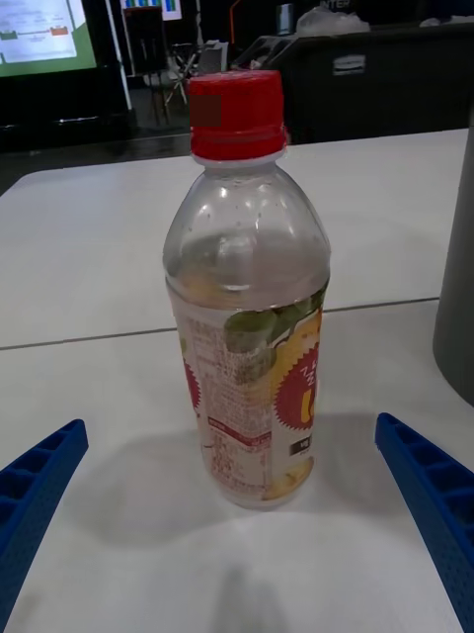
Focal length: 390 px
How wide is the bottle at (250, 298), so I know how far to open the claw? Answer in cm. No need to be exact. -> Looks like 6 cm.
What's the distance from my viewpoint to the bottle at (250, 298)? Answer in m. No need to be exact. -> 0.14 m from the camera.
